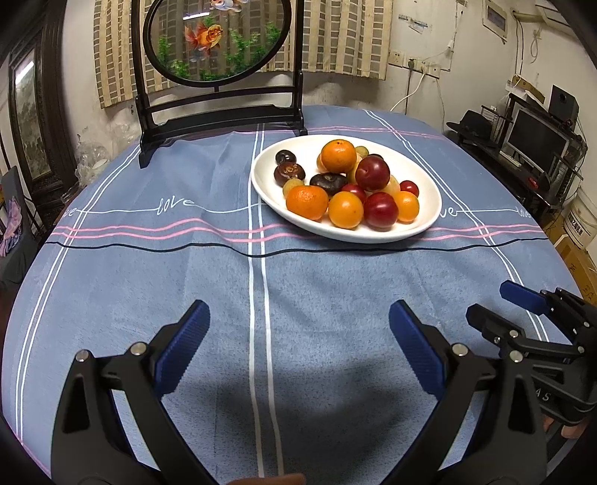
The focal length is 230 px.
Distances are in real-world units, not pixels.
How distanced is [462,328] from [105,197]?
1.719 feet

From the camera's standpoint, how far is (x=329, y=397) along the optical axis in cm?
13.0

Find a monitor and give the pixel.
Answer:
(534, 136)

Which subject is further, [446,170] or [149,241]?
[446,170]

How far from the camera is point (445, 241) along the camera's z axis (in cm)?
23.7

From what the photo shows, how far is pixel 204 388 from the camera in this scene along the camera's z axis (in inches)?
5.06

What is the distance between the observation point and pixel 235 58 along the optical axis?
34.1 cm

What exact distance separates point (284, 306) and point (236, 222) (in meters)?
0.12

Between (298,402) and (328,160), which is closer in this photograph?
(298,402)

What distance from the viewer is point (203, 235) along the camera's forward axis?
22.2 centimetres

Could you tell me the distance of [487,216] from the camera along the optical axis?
26.9cm

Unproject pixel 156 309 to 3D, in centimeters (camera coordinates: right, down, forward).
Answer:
(-12.8, 6.5, 17.1)

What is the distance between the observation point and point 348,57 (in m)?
0.72

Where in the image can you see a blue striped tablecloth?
(187,283)

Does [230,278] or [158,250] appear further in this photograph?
[158,250]

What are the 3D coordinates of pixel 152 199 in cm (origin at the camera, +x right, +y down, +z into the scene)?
(-21.3, -5.5, 28.5)

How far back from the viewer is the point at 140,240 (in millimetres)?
227

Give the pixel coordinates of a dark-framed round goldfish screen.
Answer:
(214, 41)

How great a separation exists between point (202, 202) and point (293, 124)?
0.30m

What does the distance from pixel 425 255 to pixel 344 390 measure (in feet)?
0.53
